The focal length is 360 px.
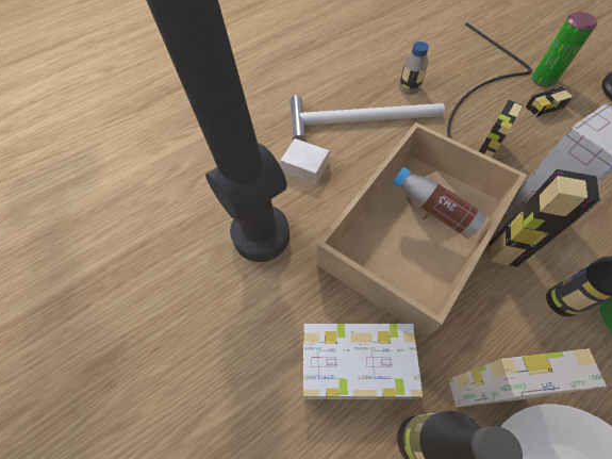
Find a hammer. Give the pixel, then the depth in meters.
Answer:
(356, 115), 0.725 meters

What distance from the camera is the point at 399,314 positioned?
52.5 centimetres

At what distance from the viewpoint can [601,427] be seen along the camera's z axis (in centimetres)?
44.5

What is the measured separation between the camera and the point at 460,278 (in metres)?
0.496

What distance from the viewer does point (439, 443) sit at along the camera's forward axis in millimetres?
325

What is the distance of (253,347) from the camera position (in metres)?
0.524

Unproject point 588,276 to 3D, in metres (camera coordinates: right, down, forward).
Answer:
(0.371, 0.062, 0.467)

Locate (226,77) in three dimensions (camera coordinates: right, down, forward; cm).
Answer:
(-7.5, -14.2, 33.9)

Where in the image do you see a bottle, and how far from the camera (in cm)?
(414, 68), 72.9 cm

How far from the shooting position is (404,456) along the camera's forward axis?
0.439 m

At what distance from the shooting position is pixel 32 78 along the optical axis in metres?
0.836

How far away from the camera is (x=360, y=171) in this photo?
26.83 inches

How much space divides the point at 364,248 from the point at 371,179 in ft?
0.376

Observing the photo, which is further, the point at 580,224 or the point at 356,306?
the point at 580,224

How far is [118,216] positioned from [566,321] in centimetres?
75.3

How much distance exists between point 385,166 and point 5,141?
76.4 centimetres

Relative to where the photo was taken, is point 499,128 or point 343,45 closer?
point 499,128

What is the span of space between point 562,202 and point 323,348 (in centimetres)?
34.9

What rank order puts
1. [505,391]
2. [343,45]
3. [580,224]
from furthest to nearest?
[343,45]
[580,224]
[505,391]

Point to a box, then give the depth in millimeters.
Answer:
(304, 161), 653 millimeters
